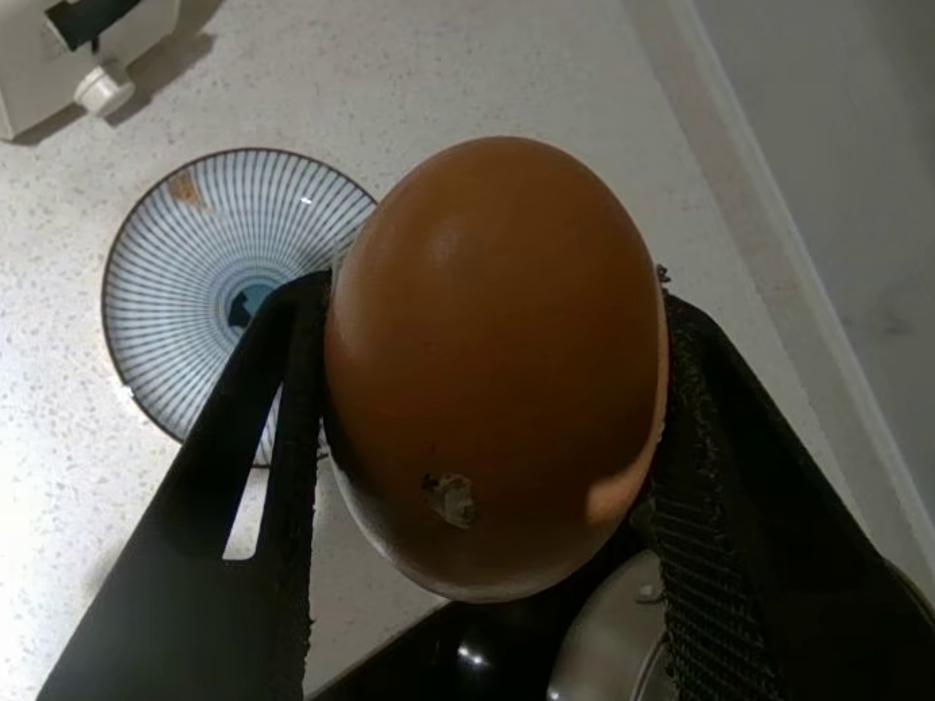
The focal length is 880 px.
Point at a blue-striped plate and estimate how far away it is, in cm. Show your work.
Position in the image: (222, 271)
Edges: (117, 370), (301, 156)
Span in the image = sqrt((301 - 117)^2 + (370 - 156)^2) = 282 px
Physical span ≈ 15.2 cm
Depth = focal length * physical span / span in the image = 880 * 15.2 / 282 = 47.4 cm
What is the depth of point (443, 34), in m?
0.541
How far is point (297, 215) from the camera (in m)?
0.490
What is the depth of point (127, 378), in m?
0.461
